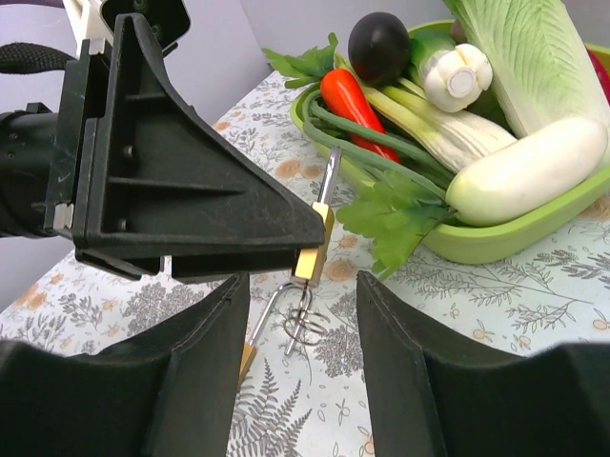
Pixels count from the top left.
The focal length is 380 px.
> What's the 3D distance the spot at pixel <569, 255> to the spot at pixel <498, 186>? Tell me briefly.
Just about 124 millimeters.
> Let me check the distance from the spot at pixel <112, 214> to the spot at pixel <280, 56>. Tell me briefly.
Roughly 410 millimeters in a straight line.
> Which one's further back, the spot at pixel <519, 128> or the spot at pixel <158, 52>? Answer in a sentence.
I think the spot at pixel <519, 128>.
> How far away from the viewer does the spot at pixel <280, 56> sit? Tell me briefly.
Around 475 millimeters.
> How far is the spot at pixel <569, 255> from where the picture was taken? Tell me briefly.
Roughly 331 millimeters.
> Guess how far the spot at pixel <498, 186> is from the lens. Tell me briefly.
272 millimeters.
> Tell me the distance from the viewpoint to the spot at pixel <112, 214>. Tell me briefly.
About 131 millimeters.
